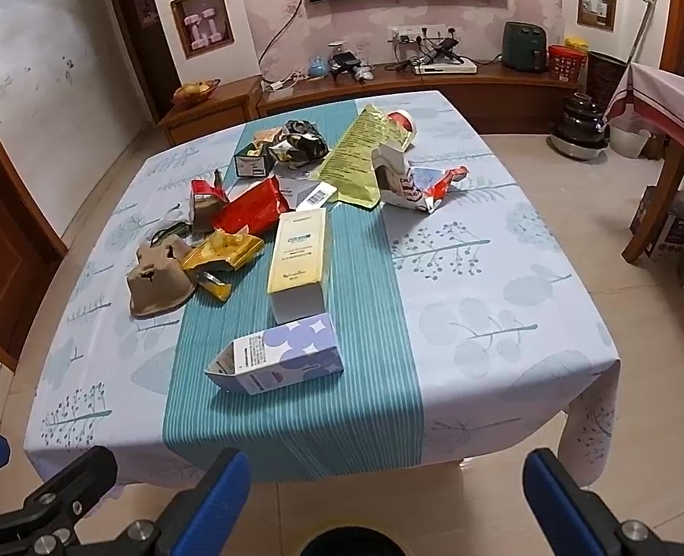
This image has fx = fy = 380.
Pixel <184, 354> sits 13.6 inches from the camera.
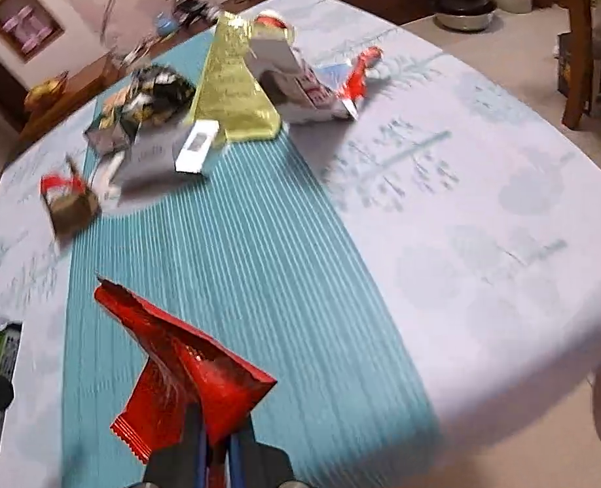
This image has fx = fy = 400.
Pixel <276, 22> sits 15.5 inches from the camera.
